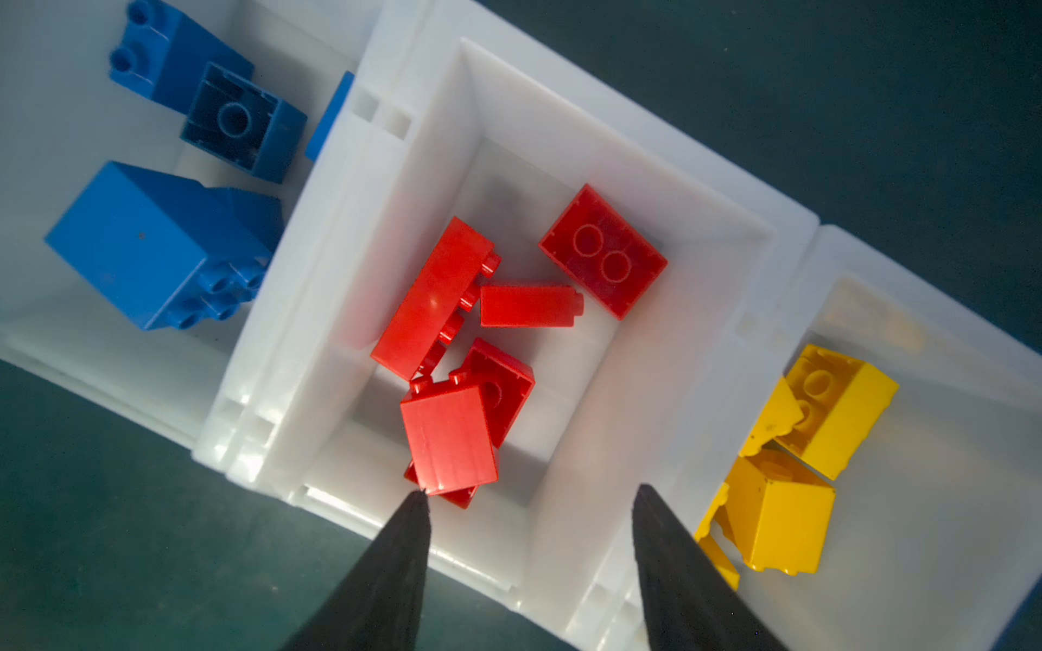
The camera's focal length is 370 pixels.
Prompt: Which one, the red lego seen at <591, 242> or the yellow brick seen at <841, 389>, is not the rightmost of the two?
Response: The red lego.

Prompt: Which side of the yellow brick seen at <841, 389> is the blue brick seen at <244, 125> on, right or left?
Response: Left.

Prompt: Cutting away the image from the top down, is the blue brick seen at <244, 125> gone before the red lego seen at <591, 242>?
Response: Yes.

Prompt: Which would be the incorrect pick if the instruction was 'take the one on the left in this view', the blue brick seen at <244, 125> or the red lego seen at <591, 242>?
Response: The red lego.

